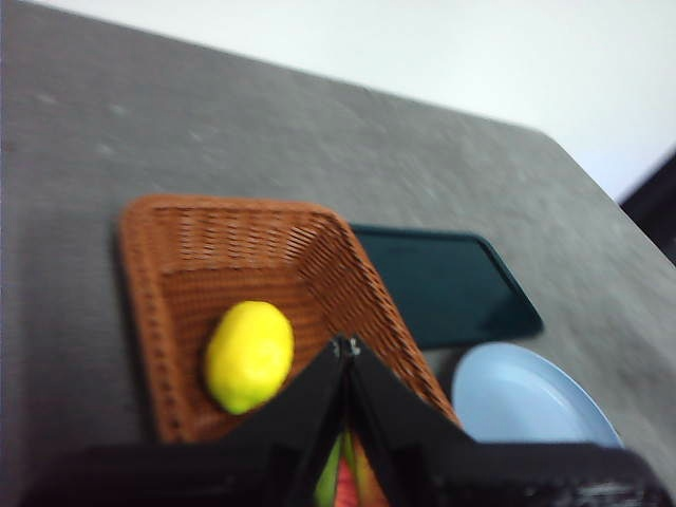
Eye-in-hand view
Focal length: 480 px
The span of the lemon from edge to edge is 0.06 m.
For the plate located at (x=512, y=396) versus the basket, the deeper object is the plate.
